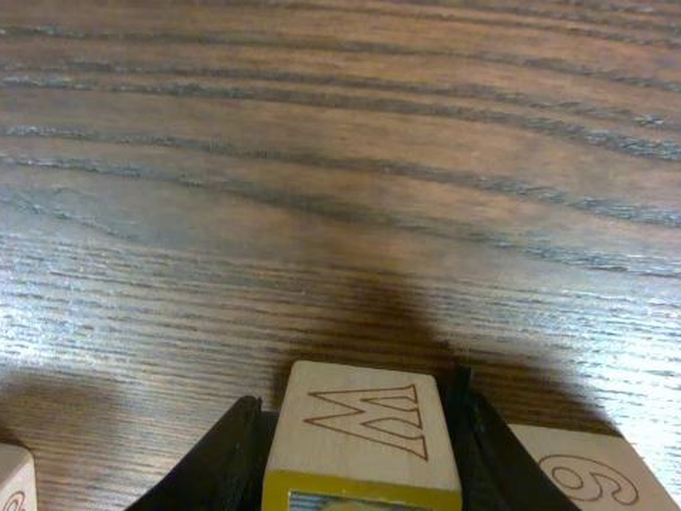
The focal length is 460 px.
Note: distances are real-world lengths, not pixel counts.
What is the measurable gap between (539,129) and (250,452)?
71 mm

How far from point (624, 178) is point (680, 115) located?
0.013 meters

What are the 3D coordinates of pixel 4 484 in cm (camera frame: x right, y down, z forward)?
(-7.5, 5.1, 10.0)

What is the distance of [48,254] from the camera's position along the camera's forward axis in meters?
0.091

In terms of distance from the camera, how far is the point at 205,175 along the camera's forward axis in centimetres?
8.5

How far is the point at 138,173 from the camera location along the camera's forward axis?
85 millimetres

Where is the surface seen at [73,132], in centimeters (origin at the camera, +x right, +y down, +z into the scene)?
(-4.9, -2.3, 8.3)

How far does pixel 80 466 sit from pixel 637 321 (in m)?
0.128

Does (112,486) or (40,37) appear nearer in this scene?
(40,37)

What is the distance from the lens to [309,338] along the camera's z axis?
9.5 cm

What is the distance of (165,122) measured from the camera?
0.269 feet

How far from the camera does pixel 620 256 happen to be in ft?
0.283

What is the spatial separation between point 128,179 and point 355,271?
0.046m

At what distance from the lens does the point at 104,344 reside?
0.098 m

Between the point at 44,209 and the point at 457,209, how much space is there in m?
0.079

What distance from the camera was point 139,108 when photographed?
81 millimetres

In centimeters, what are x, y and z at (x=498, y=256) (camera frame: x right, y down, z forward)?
(3.0, 0.0, 8.7)

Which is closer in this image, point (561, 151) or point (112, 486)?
point (561, 151)

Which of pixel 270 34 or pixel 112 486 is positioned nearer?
pixel 270 34

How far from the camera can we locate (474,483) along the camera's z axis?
2.56 inches
